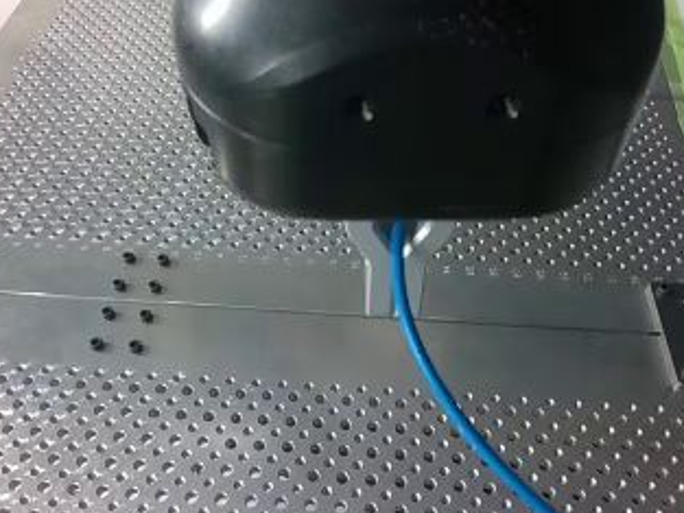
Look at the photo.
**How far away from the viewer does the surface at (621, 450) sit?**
Maybe 467 mm.

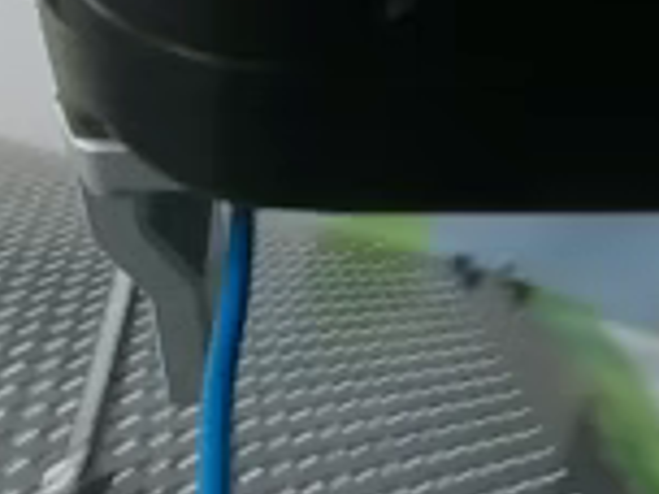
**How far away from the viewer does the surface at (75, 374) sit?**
Maybe 444 mm.

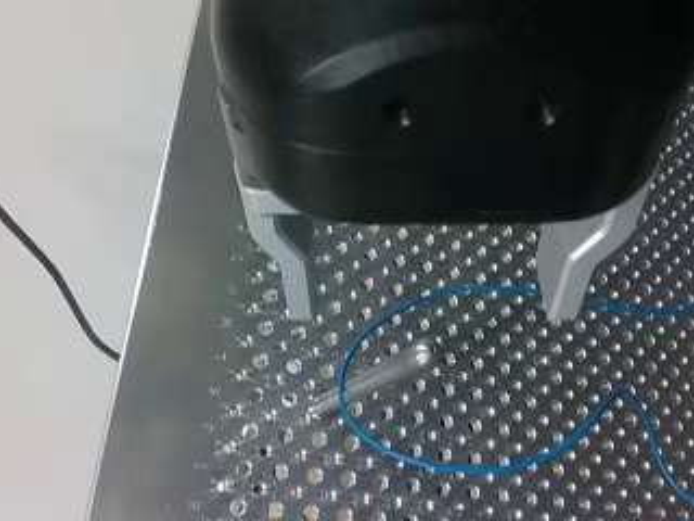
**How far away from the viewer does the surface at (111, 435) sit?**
Maybe 351 mm.

